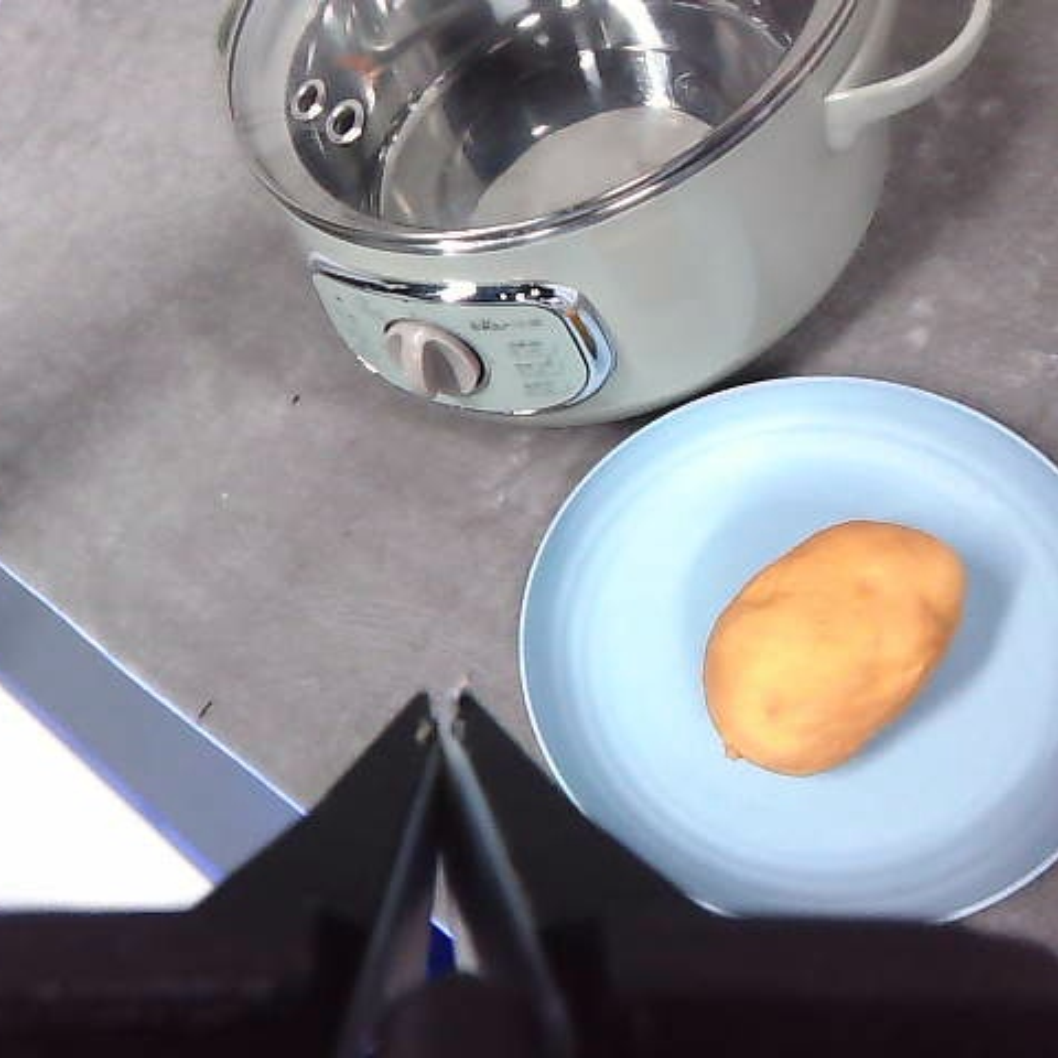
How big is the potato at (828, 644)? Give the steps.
Actual size ~ 9.3 cm
Opposite edges: (720, 736), (945, 545)
Size in the image = sqrt((945 - 720)**2 + (736 - 545)**2) = 295 px
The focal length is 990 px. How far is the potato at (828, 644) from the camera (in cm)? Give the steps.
Distance from the camera = focal length * actual size / size in the image = 990 * 9.3 / 295 = 31.2 cm
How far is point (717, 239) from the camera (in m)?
0.330
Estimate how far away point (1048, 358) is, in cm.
37.8
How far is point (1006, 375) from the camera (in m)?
0.381
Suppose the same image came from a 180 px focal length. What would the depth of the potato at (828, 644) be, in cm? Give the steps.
Distance from the camera = focal length * actual size / size in the image = 180 * 9.3 / 295 = 5.7 cm
